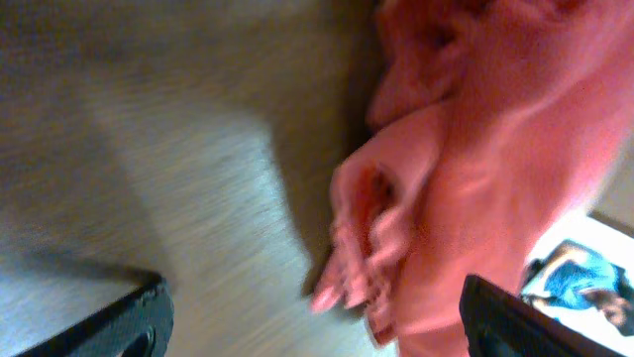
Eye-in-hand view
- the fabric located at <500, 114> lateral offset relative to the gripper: 0.057 meters right
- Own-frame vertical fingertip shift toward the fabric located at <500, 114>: up
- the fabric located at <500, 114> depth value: 0.098 meters
